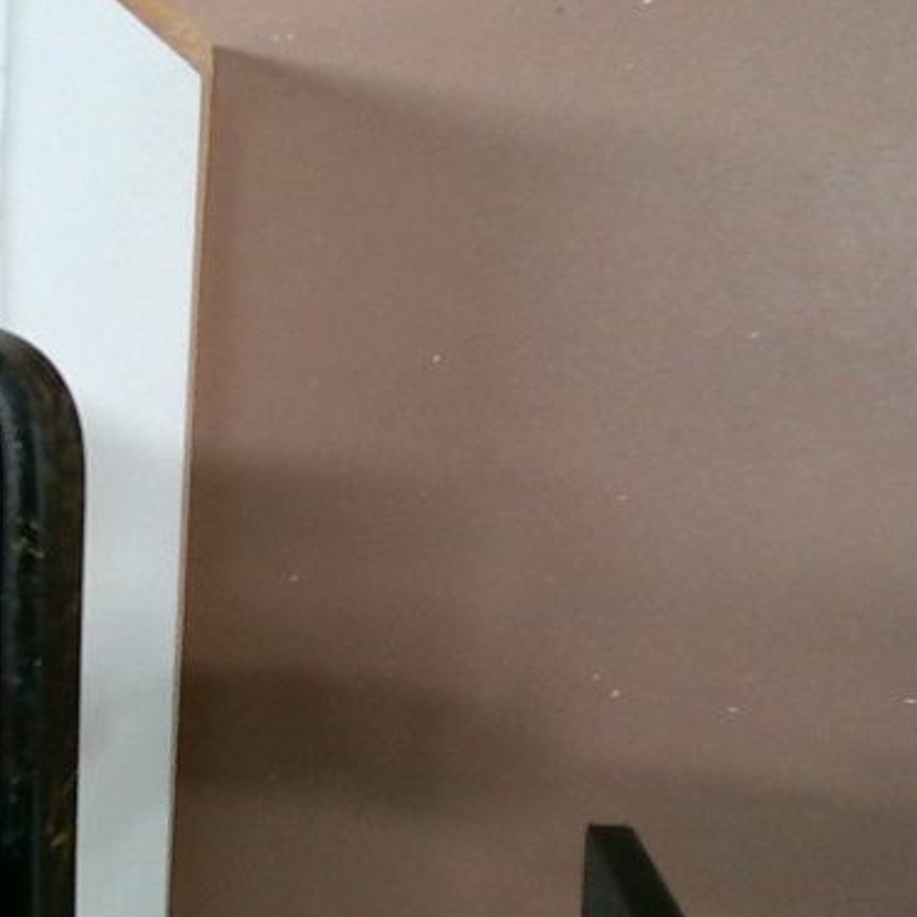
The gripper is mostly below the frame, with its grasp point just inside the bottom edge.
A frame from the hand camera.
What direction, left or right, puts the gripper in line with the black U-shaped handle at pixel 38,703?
left
